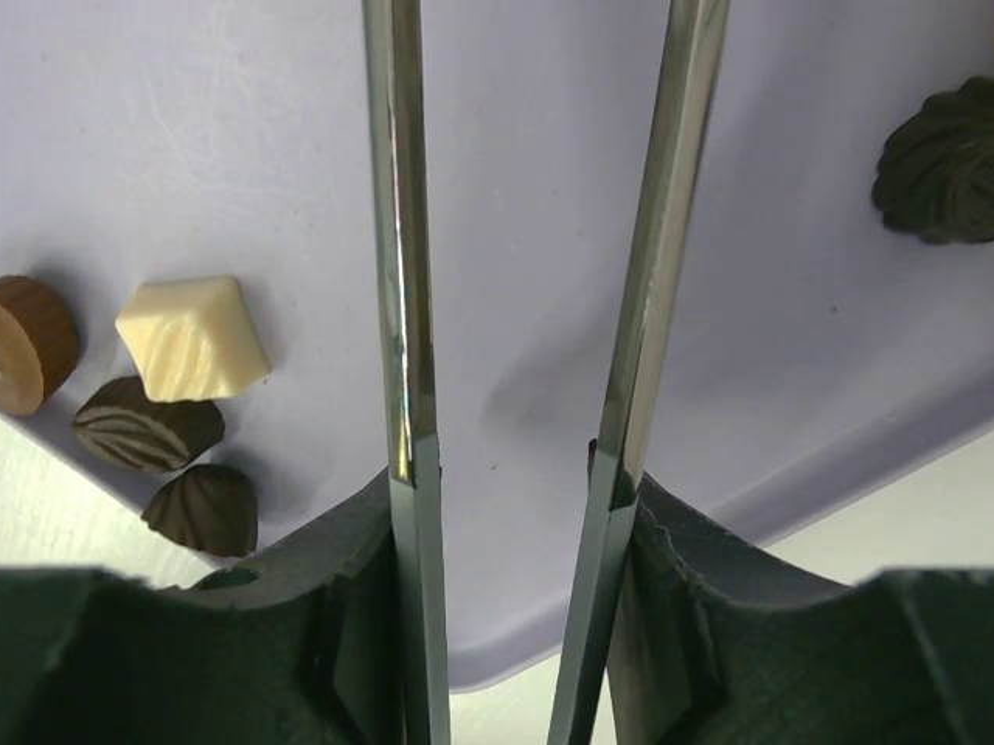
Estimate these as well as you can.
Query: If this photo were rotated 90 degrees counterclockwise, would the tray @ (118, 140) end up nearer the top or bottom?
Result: Bottom
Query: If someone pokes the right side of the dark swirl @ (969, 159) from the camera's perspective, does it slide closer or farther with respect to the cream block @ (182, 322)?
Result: Closer
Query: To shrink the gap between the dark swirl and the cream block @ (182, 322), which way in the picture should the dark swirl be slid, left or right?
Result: Left
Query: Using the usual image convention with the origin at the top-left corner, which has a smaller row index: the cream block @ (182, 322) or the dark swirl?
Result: The dark swirl
